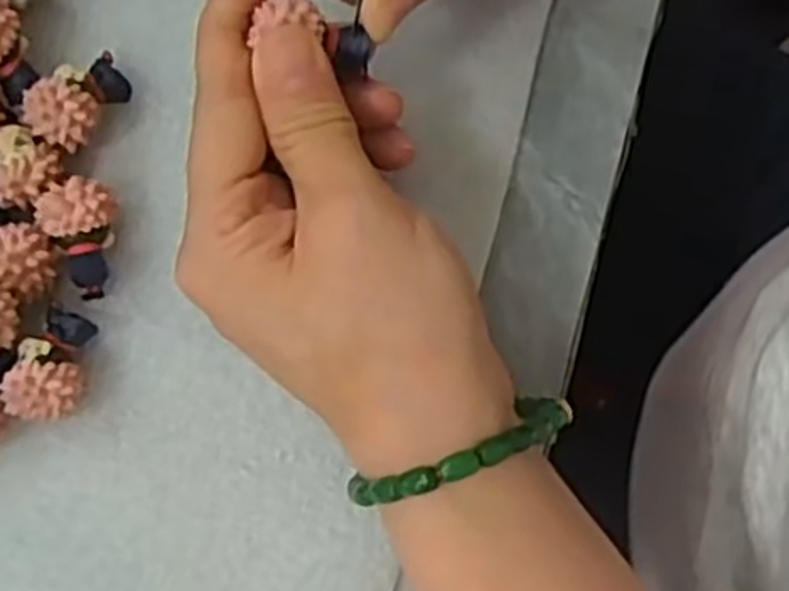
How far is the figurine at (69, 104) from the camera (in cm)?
27.8
